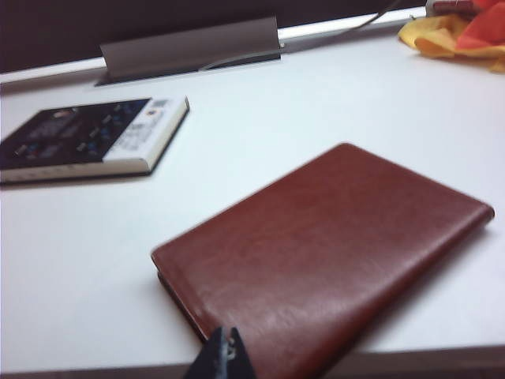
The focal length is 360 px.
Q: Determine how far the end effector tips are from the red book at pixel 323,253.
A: approximately 0.164 metres
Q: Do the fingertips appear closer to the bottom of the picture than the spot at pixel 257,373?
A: no
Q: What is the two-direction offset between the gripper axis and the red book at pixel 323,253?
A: 0.053 metres right; 0.087 metres down
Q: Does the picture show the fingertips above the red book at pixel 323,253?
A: no
